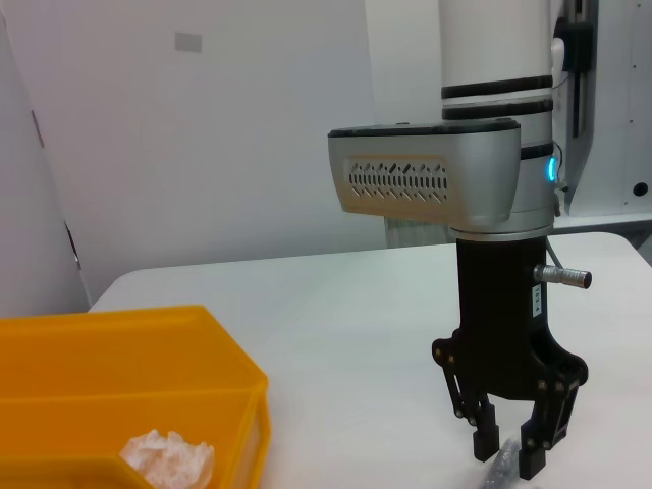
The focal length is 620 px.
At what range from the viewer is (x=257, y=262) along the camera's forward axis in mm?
750

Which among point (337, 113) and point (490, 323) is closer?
point (490, 323)

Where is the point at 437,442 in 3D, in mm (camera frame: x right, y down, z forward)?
(82, 135, 431)

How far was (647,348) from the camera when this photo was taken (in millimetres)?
495

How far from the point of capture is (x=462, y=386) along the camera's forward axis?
349 mm

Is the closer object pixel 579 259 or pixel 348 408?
pixel 348 408

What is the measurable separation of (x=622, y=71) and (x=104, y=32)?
1.528 meters

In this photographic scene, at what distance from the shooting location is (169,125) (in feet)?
2.385

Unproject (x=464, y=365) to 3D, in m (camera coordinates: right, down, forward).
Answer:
(0.079, 0.064, 0.338)

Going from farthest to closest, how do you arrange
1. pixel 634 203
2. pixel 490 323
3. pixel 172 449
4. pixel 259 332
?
1. pixel 634 203
2. pixel 259 332
3. pixel 172 449
4. pixel 490 323

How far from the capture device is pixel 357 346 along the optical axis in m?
0.552

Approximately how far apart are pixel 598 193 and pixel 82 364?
5.868 feet

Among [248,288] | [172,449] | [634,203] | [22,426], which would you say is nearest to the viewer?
[172,449]

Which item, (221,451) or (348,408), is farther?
(348,408)

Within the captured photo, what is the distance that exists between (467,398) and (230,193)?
475 millimetres

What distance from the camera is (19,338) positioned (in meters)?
0.413

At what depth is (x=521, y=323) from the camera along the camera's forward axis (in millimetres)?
305

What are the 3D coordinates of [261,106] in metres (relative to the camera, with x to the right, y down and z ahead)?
(-0.067, -0.162, 0.716)

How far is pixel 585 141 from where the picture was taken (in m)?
1.831

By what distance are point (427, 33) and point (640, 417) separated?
222.2 cm

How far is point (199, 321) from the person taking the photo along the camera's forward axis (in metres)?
0.397

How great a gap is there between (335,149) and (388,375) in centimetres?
25.4

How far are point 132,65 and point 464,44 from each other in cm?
51.9
